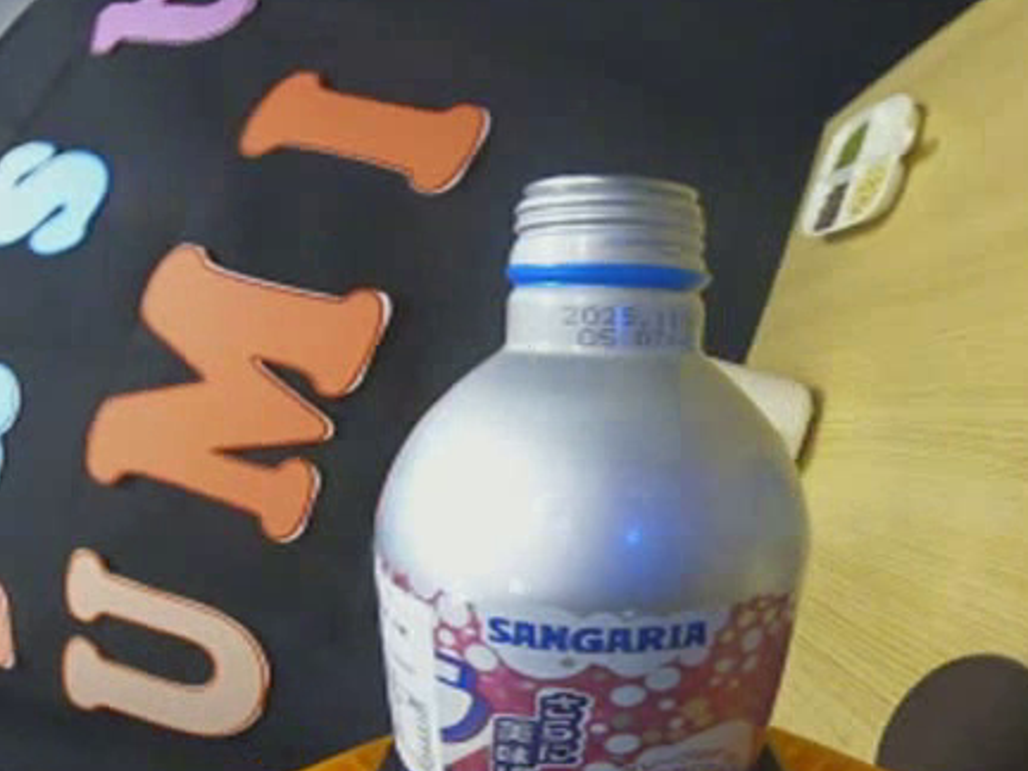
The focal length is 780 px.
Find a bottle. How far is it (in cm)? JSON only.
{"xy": [586, 584], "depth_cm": 8.9}
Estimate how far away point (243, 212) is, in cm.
79.6
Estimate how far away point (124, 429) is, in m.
0.85
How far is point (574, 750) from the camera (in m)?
0.10
